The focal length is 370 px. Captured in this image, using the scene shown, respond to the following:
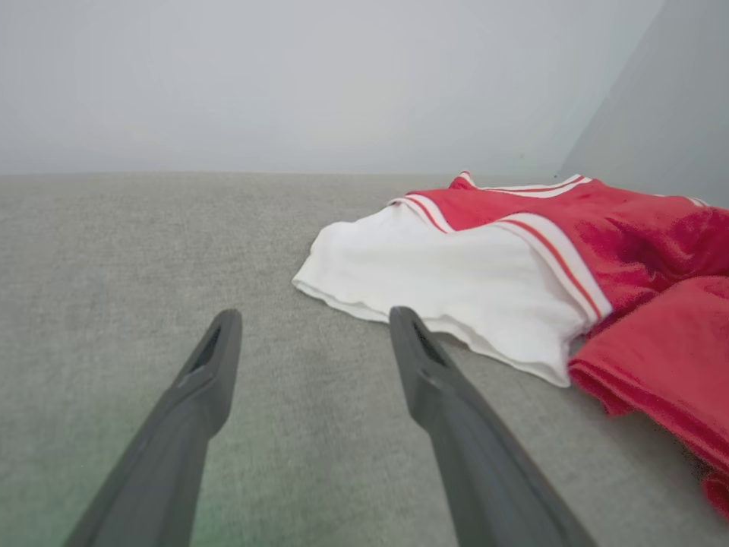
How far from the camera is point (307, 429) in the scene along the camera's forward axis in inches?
5.68

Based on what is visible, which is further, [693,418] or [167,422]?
[693,418]

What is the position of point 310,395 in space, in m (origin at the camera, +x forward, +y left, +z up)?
(0.155, 0.023, -0.050)

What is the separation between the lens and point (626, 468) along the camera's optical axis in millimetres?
170

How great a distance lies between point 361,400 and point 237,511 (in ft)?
0.203

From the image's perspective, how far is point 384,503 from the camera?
133 millimetres

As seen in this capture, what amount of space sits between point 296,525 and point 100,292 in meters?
0.135

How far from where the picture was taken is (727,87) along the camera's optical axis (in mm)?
631

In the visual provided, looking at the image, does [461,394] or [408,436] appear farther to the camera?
[408,436]

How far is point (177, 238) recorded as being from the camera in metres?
0.206

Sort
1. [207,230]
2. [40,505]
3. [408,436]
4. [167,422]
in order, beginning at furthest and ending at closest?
[207,230] → [408,436] → [40,505] → [167,422]

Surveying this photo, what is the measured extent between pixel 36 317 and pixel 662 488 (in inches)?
10.97

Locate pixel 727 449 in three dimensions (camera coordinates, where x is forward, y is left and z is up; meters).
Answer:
(0.145, -0.130, -0.063)

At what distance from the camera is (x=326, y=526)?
0.123 meters

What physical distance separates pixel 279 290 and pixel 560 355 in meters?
0.144

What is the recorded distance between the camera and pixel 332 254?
0.703ft

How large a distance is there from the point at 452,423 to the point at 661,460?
6.39 inches

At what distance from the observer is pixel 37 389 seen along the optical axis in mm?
128

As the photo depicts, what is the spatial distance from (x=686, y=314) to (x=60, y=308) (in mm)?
289

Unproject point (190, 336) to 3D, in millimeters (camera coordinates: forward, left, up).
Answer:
(161, 78, -29)

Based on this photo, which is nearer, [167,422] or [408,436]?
[167,422]

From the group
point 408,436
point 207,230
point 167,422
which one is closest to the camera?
point 167,422

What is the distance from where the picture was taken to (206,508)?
11.7 cm
